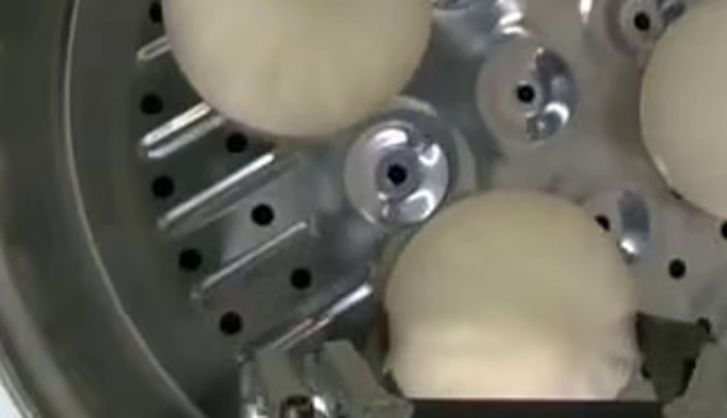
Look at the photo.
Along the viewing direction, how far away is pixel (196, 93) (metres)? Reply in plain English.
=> Seen from the camera, pixel (196, 93) lies at a depth of 0.21 m.
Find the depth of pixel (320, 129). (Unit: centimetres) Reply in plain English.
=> In this image, the depth of pixel (320, 129) is roughly 21 cm.
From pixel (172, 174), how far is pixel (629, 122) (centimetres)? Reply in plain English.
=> A straight line from pixel (172, 174) to pixel (629, 122) would be 15 cm long.
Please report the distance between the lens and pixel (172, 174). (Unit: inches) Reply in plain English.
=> The estimated depth of pixel (172, 174) from the camera is 9 in.
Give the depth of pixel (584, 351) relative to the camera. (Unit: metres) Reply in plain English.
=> In this image, the depth of pixel (584, 351) is roughly 0.22 m.
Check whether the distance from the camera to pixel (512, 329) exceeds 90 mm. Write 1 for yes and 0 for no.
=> 1
